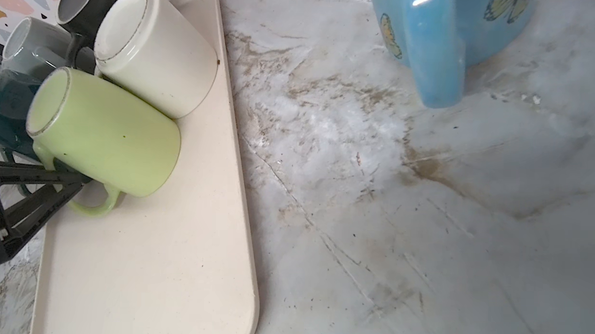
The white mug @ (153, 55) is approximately 8 centimeters in width.
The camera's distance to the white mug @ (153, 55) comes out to 27 centimeters.
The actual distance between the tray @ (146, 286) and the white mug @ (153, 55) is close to 18 centimeters.
